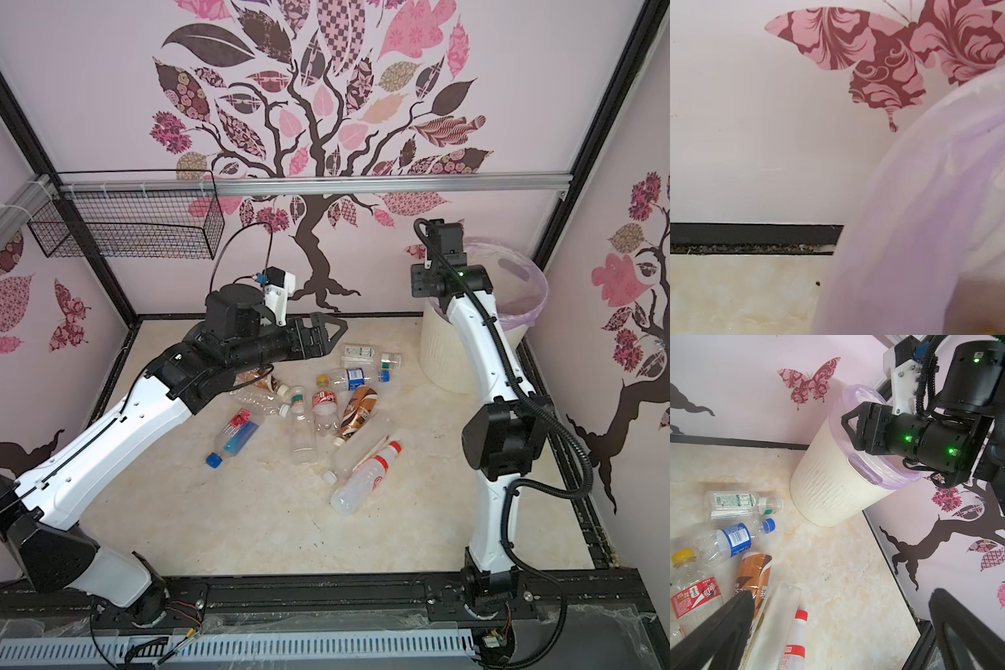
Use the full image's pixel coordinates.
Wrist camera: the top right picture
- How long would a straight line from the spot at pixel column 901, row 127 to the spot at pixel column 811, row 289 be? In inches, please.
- 6.5 inches
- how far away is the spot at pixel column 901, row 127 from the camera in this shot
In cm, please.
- 39.2 centimetres
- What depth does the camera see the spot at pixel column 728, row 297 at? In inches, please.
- 16.0 inches
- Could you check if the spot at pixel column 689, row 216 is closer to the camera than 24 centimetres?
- no
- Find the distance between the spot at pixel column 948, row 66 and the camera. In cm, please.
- 34.3 centimetres
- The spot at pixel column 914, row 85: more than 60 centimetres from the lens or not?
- no
